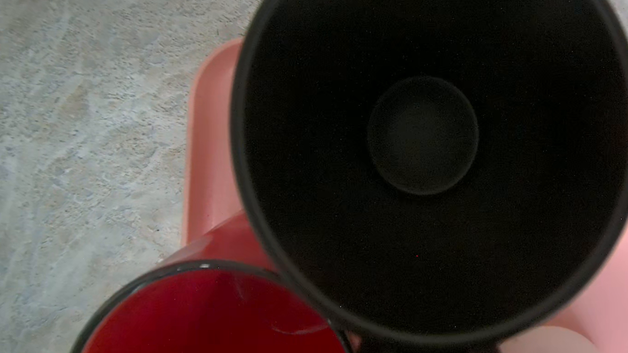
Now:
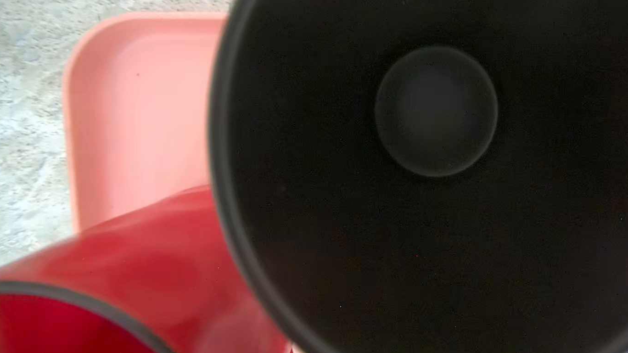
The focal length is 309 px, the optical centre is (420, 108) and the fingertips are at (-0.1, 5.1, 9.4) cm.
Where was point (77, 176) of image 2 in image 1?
[192, 168]
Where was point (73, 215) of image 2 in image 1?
[184, 201]
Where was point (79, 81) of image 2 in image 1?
[202, 87]
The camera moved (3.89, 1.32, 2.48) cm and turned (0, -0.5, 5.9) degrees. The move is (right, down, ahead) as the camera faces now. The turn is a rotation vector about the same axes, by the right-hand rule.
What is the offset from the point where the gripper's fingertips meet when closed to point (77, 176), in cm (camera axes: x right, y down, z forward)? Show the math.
In image 1: (192, 168)
Lens distortion: small
Corrected for the turn = (192, 168) rotated by (0, 0.5, -5.9) degrees = (203, 190)
Disparity in x = 203 − 77 = 126 px
Pixels from centre = 203 − 420 = -217 px
Depth = (focal length × move right − pixels from centre × move ahead) / disparity = (309 × 3.89 − (-217) × 2.48) / 126 = (1202.01 − (-538.16)) / 126 = 1740.17 / 126 = 13.8 cm
Right of the camera ≈ -15.4 cm
Down from the camera ≈ 2.8 cm
From the fingertips = (right, down, depth) − fingertips = (-15.4, 2.8, 13.8) − (-0.1, 5.1, 9.4) = (-15.3, -2.3, 4.4) cm
Between the fingers? no
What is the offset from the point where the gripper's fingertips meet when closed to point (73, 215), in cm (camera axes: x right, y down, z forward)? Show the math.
In image 1: (184, 201)
Lens distortion: small
Corrected for the turn = (184, 201) rotated by (0, 0.5, -5.9) degrees = (199, 224)
Disparity in x = 199 − 73 = 126 px
Pixels from centre = 199 − 420 = -221 px
Depth = (focal length × move right − pixels from centre × move ahead) / disparity = (309 × 3.89 − (-221) × 2.48) / 126 = (1202.01 − (-548.08)) / 126 = 1750.09 / 126 = 13.9 cm
Right of the camera ≈ -15.6 cm
Down from the camera ≈ 4.5 cm
From the fingertips = (right, down, depth) − fingertips = (-15.6, 4.5, 13.9) − (-0.1, 5.1, 9.4) = (-15.5, -0.6, 4.5) cm
Between the fingers? no
